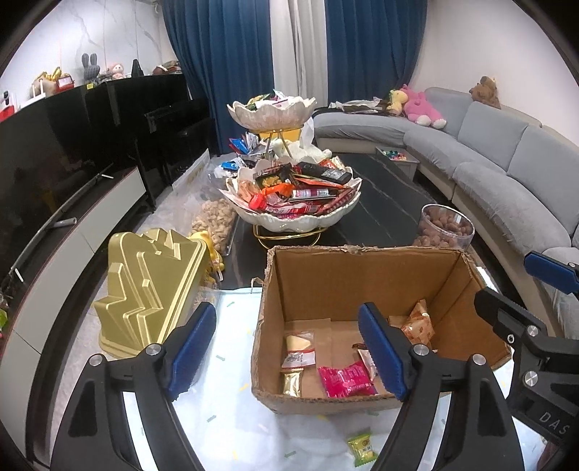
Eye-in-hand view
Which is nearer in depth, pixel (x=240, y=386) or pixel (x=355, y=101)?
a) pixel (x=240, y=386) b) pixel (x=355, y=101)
a
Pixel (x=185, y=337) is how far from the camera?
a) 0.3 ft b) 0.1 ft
a
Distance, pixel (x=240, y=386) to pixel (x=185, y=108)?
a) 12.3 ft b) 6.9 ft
b
